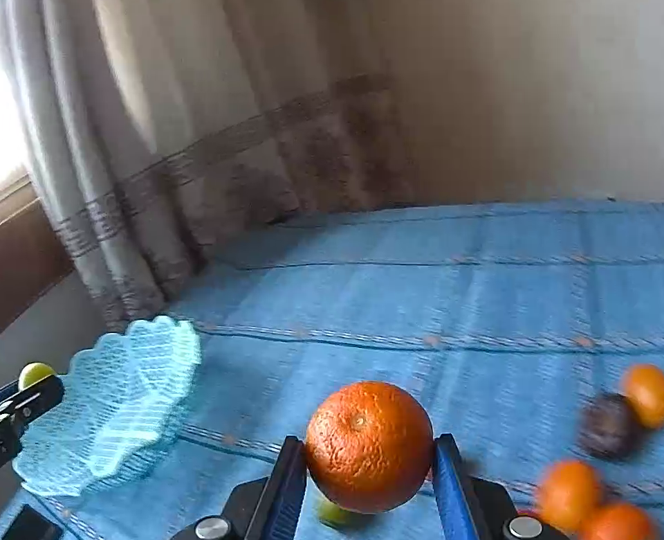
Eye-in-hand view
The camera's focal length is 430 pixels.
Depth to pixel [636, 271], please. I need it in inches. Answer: 12.9 inches.
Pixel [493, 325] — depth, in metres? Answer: 0.334 metres.
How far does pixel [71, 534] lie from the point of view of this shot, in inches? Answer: 10.2 inches.
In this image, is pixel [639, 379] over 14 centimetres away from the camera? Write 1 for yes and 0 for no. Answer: 1
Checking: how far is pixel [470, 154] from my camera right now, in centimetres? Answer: 112.0 centimetres.
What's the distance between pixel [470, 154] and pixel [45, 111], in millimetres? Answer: 1027 millimetres.
